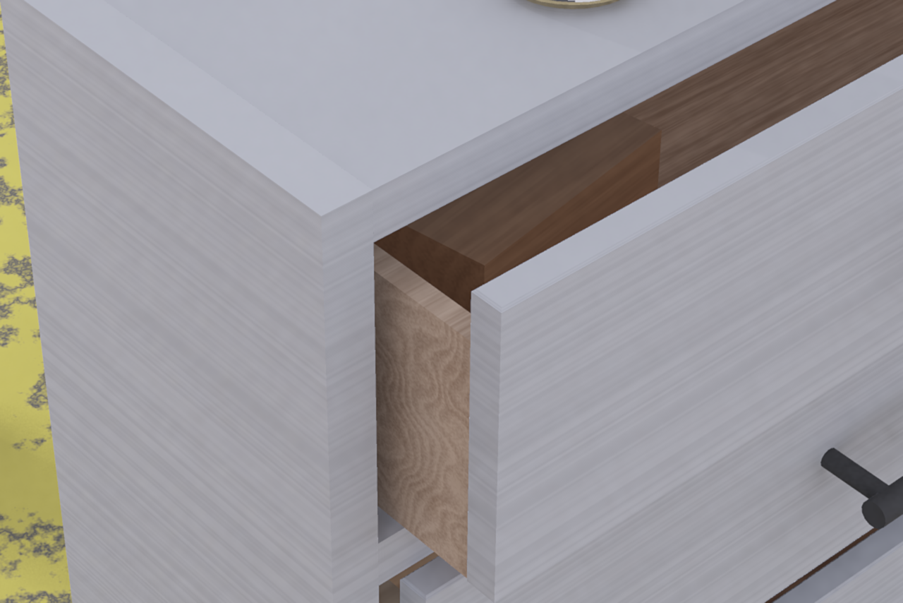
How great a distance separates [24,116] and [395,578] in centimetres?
24.3

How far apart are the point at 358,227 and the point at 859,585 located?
364 millimetres

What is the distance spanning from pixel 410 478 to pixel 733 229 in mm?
120

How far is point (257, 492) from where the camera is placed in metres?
0.786

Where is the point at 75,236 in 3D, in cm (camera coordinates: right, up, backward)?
(-11.6, 2.0, -80.9)

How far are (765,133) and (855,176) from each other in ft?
0.136

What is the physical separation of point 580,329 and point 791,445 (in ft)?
0.662

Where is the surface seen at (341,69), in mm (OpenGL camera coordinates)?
(-31, 66, -742)

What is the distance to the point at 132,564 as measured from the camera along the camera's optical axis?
2.898 ft

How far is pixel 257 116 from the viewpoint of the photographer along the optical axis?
2.371ft

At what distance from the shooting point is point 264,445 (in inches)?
30.28

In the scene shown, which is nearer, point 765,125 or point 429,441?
point 429,441

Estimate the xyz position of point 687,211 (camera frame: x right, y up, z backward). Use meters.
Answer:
(0.066, 0.025, -0.727)

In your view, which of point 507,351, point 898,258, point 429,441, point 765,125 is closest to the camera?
point 507,351

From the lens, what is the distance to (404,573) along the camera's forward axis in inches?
37.44

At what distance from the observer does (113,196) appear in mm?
777

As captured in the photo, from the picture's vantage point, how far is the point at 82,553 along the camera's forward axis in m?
0.913

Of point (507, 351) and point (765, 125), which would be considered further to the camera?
point (765, 125)

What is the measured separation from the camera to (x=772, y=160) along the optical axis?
2.440ft

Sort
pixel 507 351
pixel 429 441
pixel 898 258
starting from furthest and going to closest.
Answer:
1. pixel 898 258
2. pixel 429 441
3. pixel 507 351

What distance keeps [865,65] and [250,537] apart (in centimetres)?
31.9

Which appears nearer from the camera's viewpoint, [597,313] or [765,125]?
[597,313]

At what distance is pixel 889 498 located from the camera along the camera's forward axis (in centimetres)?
89.8
